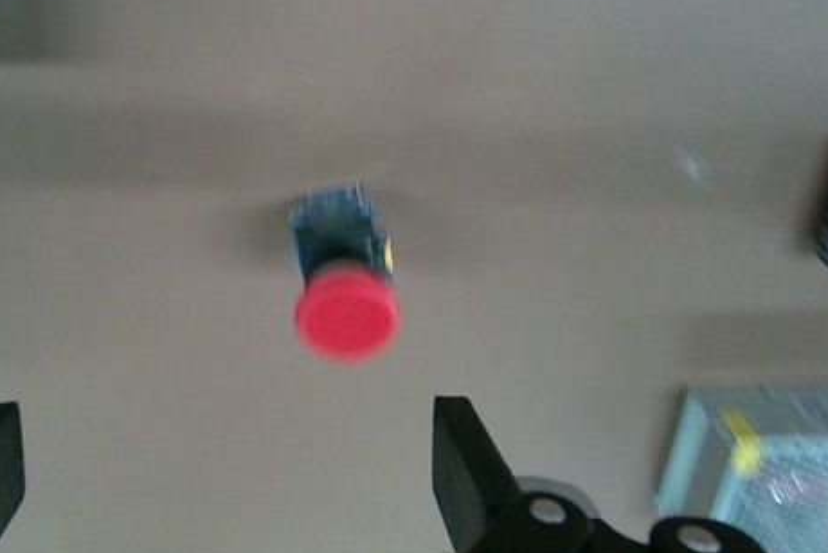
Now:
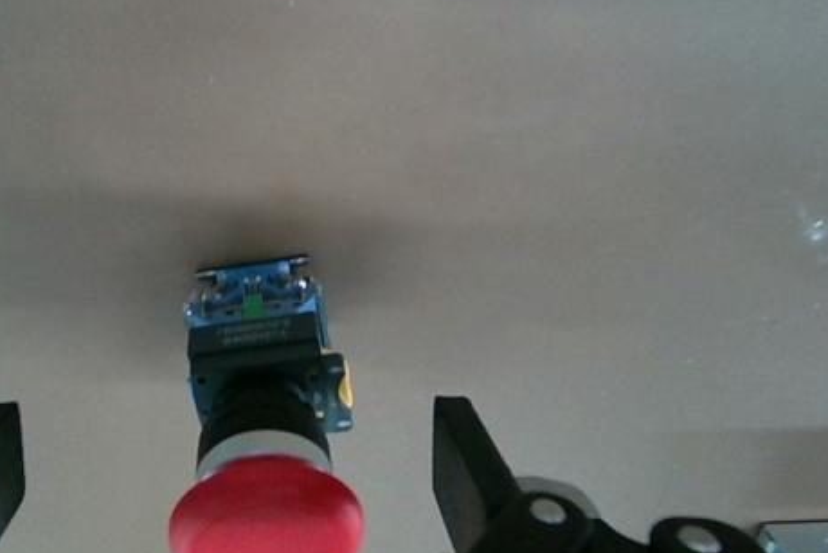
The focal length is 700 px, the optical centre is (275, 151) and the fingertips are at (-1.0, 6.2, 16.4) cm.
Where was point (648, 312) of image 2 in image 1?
[586, 225]
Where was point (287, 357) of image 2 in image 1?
[353, 233]
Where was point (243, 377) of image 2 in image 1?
[328, 246]
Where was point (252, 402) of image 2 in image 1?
[335, 253]
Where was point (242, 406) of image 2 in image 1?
[328, 254]
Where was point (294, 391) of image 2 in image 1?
[358, 250]
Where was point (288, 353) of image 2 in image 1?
[354, 232]
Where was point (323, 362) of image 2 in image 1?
[375, 238]
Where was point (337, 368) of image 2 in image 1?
[383, 243]
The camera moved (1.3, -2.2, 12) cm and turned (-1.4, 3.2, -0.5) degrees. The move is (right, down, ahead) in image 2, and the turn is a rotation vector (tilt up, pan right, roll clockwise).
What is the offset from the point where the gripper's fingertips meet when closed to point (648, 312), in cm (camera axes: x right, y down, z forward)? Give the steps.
In image 1: (586, 225)
Lens distortion: small
Corrected for the turn = (586, 225) rotated by (1.4, -3.2, 0.5) degrees = (539, 209)
Parallax in x = 539 - 648 = -109 px
Pixels from centre = 539 - 275 = 264 px
Depth = (focal length · move right - pixels from centre · move ahead) / parallax = (700 · 1.3 - 264 · 12) / (-109) = (910 - 3168) / (-109) = -2258 / (-109) = 20.7 cm
Right of the camera ≈ 11.2 cm
Down from the camera ≈ 4.8 cm
Offset = (right, down, depth) - fingertips = (11.2, 4.8, 20.7) - (-1.0, 6.2, 16.4) = (12.2, -1.4, 4.3) cm
Would the fingertips close on that exact spot? no
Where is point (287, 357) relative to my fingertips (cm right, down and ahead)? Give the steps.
In image 1: (353, 233)
Lens distortion: small
Corrected for the turn = (353, 233) rotated by (1.4, -3.2, 0.5) degrees = (313, 216)
Parallax in y = 216 - 357 = -141 px
Pixels from centre = 216 - 151 = 65 px
Depth = (focal length · move down - pixels from centre · move ahead) / parallax = (700 · (-2.2) - 65 · 12) / (-141) = (-1540 - 780) / (-141) = -2320 / (-141) = 16.5 cm
Right of the camera = (x - centre x) · depth / focal length = (287 - 275) · 16.5 / 700 = 0.3 cm
Down from the camera = (y - centre y) · depth / focal length = (357 - 151) · 16.5 / 700 = 4.9 cm
Offset = (right, down, depth) - fingertips = (0.3, 4.9, 16.5) - (-1.0, 6.2, 16.4) = (1.3, -1.3, 0.1) cm
Would the fingertips close on that exact spot? maybe
